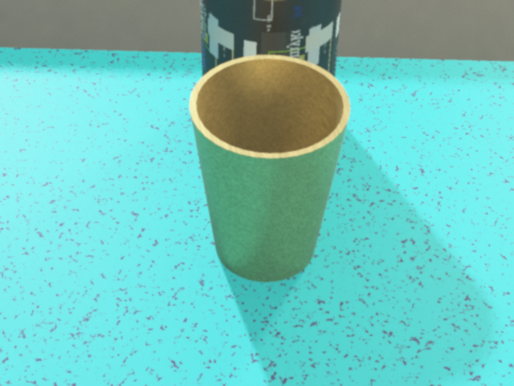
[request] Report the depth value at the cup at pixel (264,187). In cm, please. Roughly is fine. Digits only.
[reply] 49
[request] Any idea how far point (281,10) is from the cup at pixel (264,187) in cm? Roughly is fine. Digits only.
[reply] 10
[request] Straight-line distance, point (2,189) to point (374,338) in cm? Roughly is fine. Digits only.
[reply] 22
